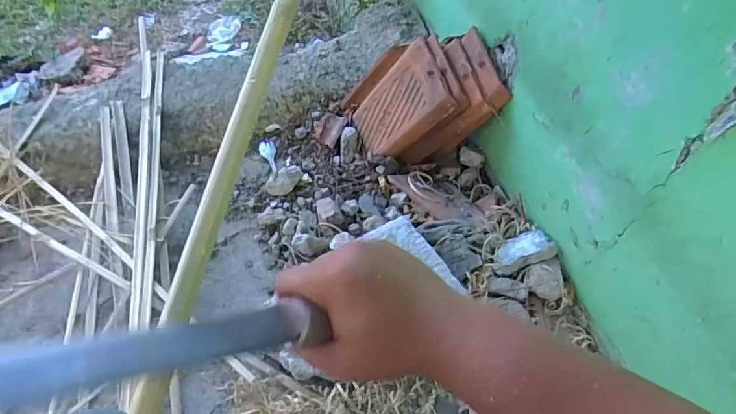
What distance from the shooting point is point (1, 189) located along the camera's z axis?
3.079ft

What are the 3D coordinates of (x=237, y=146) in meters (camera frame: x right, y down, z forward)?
(-0.085, -0.040, 0.315)

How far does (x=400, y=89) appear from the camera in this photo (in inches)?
38.99

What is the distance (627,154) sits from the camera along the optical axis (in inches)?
25.74

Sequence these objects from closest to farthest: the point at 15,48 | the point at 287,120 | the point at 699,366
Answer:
1. the point at 699,366
2. the point at 287,120
3. the point at 15,48

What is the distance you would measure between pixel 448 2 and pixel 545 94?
37.0 cm

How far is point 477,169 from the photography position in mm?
1027

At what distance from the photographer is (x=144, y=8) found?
2108 mm

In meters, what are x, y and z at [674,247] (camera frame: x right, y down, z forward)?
(0.391, 0.052, 0.612)

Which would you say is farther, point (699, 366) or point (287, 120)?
point (287, 120)

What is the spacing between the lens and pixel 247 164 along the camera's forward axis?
3.508 ft

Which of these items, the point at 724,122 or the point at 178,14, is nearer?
the point at 724,122

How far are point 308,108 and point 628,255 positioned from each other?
741 mm

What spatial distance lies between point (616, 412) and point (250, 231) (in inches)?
32.20

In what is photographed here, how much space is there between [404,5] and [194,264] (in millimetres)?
1087

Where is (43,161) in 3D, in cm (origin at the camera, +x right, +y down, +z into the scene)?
(-66.8, -9.3, 98.7)

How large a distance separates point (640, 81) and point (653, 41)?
5.1 centimetres

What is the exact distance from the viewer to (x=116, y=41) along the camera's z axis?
195.5cm

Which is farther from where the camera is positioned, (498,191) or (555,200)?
(498,191)

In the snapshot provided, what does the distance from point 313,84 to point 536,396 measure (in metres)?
0.991

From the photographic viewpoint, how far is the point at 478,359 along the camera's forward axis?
0.907 ft

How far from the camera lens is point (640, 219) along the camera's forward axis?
65.4 cm

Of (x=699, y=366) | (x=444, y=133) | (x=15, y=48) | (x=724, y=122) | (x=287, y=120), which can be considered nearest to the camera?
(x=724, y=122)
